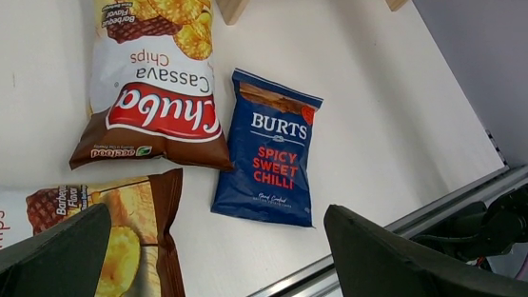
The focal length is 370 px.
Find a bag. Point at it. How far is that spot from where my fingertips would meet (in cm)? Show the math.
Where the fingertips would meet: pixel (220, 213), depth ≈ 14.9 cm
Bag: pixel (264, 189), depth ≈ 45.9 cm
Forward = object depth - fingertip depth = 45.9 - 14.9 = 31.0 cm
Right of the fingertips ≈ 5.1 cm
Down from the fingertips ≈ 1.1 cm
Straight-line distance = √(forward² + right² + down²) = √(31.0² + 5.1² + 1.1²) = 31.4 cm
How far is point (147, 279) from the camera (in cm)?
31.6
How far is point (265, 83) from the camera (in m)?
0.502
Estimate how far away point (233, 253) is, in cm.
43.7
